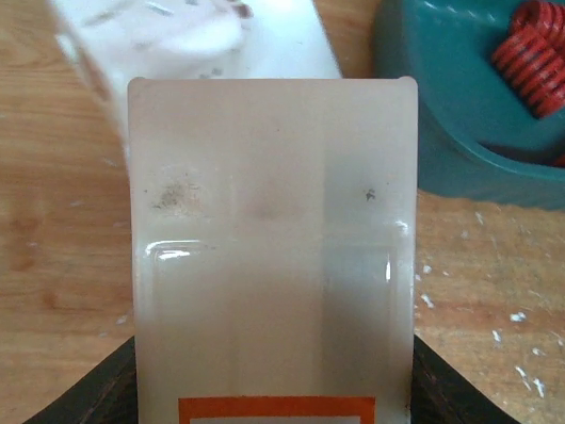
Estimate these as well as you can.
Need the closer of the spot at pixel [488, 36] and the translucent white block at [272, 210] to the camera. The translucent white block at [272, 210].
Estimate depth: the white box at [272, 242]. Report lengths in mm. 71 mm.
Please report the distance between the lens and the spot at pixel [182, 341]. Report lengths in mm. 70 mm.
